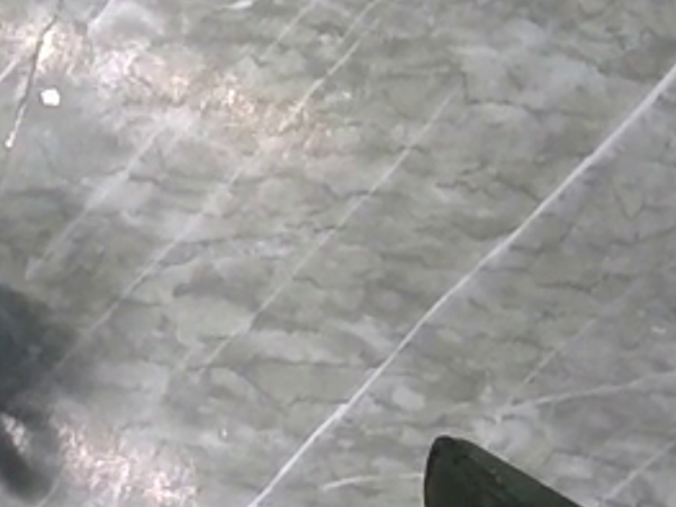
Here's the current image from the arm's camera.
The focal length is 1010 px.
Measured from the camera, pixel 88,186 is 32.8 cm away.
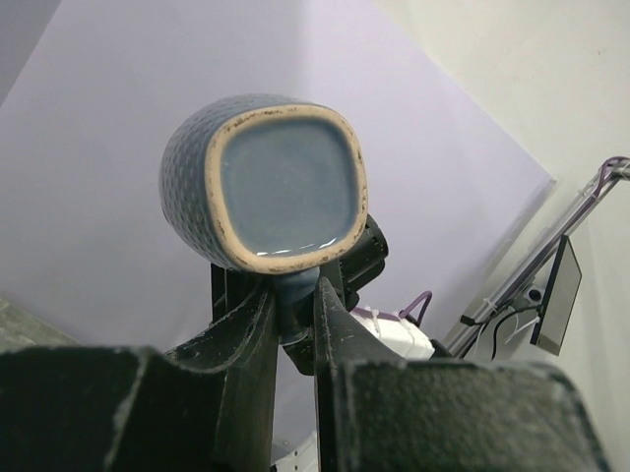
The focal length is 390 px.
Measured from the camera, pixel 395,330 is 46.2 cm away.
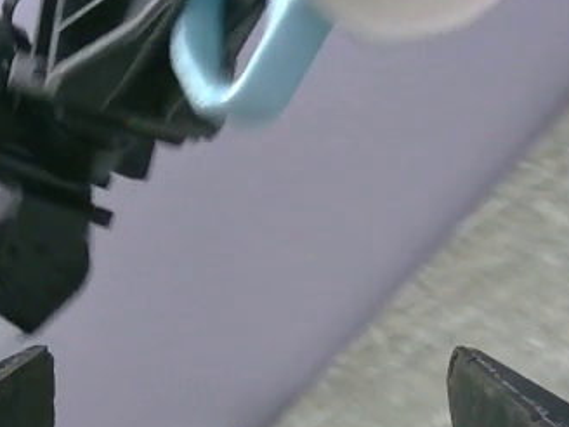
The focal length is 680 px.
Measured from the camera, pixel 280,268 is 78.5 cm away.
